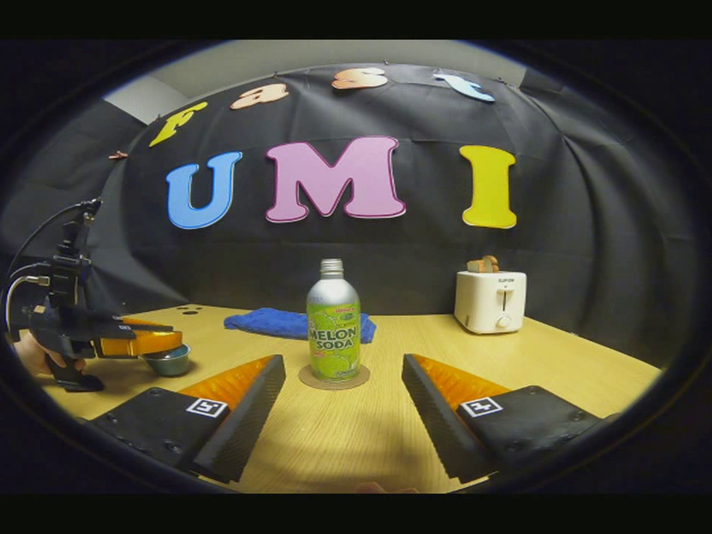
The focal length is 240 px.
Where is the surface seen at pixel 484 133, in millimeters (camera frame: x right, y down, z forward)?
(406, -474, 542)

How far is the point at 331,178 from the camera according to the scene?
0.607 metres

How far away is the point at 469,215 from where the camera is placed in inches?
23.25

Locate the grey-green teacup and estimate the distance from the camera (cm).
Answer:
(168,363), 21.8 cm

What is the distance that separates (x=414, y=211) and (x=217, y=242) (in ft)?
1.984

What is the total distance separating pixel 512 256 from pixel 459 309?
250 mm

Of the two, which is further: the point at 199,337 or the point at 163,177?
the point at 163,177

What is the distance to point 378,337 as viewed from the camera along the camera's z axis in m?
0.502

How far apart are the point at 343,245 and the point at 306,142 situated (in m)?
0.366

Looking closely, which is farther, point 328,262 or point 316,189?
point 316,189

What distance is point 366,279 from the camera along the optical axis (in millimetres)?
663

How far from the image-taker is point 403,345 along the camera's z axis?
45.1cm

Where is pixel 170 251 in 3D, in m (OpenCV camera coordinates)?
(-0.633, -0.068, 0.627)

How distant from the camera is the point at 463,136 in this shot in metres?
0.552

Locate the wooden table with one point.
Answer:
[558,356]

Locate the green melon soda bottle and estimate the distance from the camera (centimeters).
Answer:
[333, 330], 27.8 centimeters

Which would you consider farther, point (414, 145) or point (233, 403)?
point (414, 145)

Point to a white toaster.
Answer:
(489, 300)

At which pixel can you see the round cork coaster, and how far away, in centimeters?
(334, 385), 28.2 centimeters

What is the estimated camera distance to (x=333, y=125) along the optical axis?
584 millimetres

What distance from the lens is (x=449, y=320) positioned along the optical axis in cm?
61.9

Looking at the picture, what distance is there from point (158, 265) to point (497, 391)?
3.010ft
